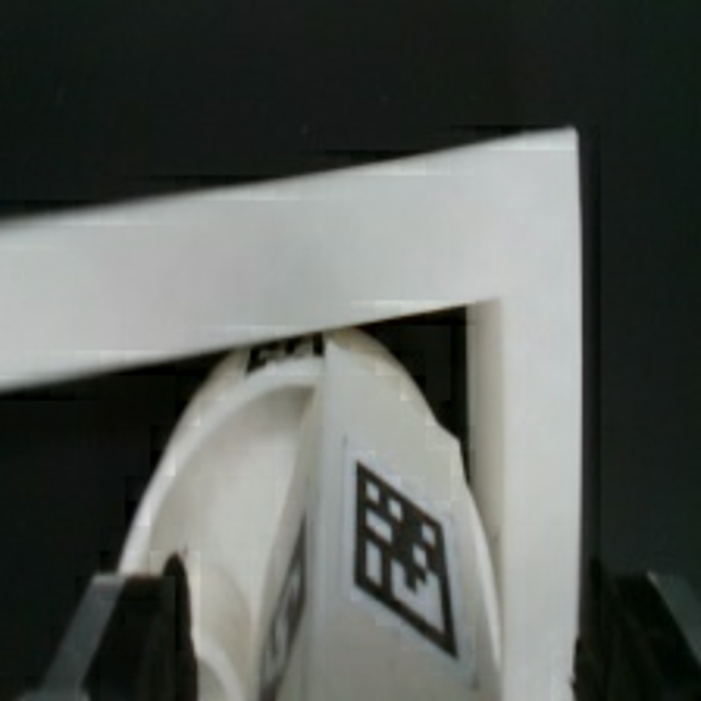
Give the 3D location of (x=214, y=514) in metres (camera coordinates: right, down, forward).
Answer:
(-0.041, 0.028, 0.144)

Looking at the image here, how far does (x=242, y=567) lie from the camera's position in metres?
0.147

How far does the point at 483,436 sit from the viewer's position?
0.451 ft

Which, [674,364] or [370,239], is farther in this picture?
[674,364]

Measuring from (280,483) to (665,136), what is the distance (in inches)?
5.07

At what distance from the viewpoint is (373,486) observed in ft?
0.317

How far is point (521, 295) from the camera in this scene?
0.396ft

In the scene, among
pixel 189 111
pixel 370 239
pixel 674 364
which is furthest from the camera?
pixel 674 364

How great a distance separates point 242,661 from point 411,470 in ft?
0.201

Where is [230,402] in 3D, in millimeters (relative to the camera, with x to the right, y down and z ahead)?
(-30, 8, 118)

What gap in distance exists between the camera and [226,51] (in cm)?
13.5

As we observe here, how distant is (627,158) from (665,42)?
0.069 feet

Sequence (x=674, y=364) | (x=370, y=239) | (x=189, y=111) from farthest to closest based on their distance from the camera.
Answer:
(x=674, y=364), (x=189, y=111), (x=370, y=239)

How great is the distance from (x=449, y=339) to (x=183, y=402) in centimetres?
8.0

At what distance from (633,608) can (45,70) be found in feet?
0.493

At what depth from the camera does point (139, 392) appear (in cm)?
14.4

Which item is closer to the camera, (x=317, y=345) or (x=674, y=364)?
(x=317, y=345)

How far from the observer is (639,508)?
0.163m

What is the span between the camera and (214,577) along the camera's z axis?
140mm

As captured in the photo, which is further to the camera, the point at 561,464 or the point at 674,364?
the point at 674,364

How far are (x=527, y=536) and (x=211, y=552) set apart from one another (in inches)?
3.48

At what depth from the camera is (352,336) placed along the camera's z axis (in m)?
0.132

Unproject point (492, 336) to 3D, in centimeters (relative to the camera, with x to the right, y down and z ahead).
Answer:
(3.6, -0.1, 12.8)
